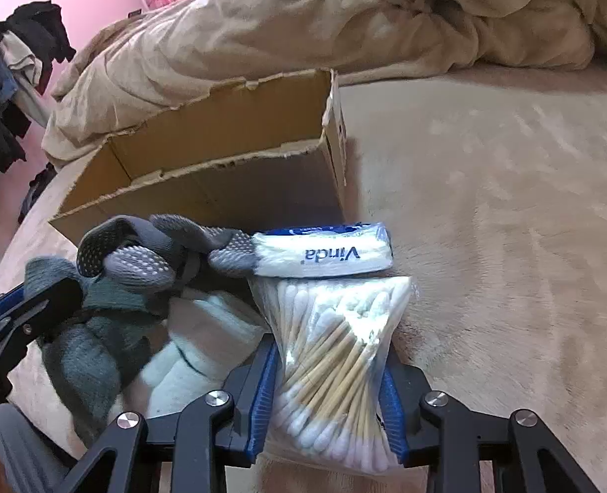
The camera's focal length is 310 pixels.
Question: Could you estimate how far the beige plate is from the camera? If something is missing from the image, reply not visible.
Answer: not visible

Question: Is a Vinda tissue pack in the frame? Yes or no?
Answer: yes

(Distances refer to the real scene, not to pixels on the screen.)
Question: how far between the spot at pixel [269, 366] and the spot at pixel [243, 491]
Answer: roughly 10.0cm

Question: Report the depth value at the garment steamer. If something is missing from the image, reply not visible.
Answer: not visible

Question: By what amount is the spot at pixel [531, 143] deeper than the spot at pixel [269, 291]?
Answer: roughly 8.0cm

